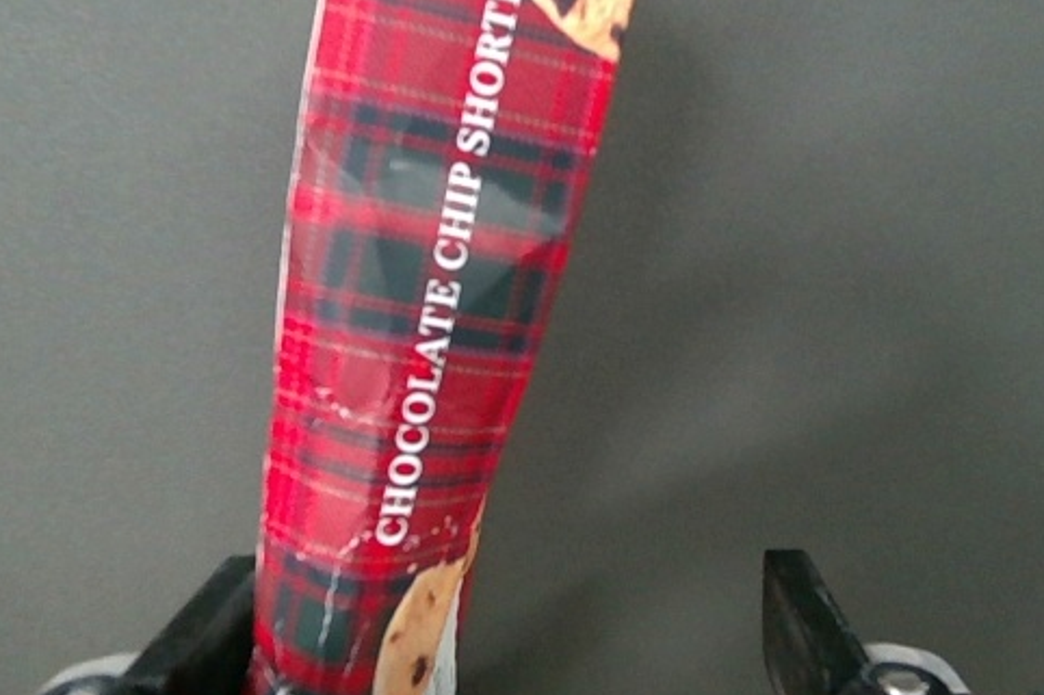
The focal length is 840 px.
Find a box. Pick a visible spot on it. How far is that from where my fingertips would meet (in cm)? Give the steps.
Where the fingertips would meet: pixel (511, 555), depth ≈ 16.3 cm
Box: pixel (445, 273), depth ≈ 11.4 cm
Forward = object depth - fingertip depth = 11.4 - 16.3 = -4.9 cm
Right of the fingertips ≈ -0.5 cm
Down from the fingertips ≈ -5.4 cm
Straight-line distance = √(forward² + right² + down²) = √((-4.9)² + (-0.5)² + (-5.4)²) = 7.3 cm
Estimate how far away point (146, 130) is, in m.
0.179
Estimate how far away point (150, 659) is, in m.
0.114
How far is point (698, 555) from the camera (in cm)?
21.2
